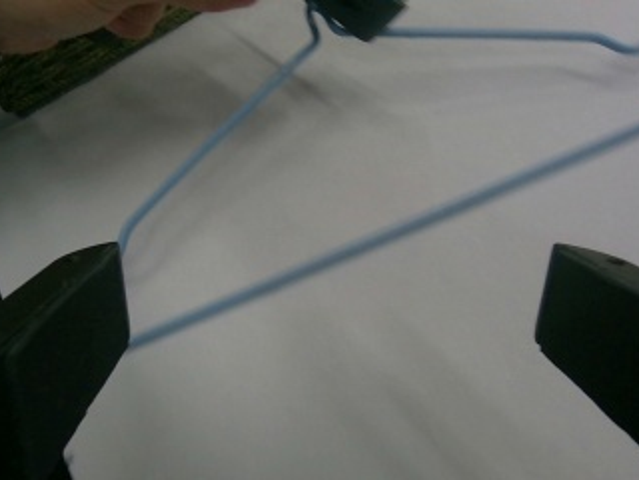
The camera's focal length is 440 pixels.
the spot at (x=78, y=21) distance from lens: 175mm.
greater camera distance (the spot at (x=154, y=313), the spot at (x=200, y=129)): The spot at (x=200, y=129).
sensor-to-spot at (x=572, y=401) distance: 164mm.
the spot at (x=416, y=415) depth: 166mm.
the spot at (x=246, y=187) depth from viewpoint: 224mm.
